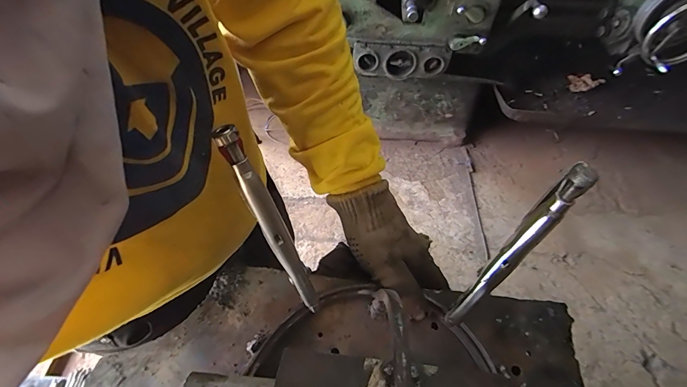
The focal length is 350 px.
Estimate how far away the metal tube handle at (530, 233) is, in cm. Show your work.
Edges: (592, 167), (446, 323)
Actual size ≈ 15.1 cm
Size in the image = √((592 - 446)² + (323 - 167)²) = 214 px
Depth = focal length · actual size / size in the image = 350 · 15.1 / 214 = 24.7 cm
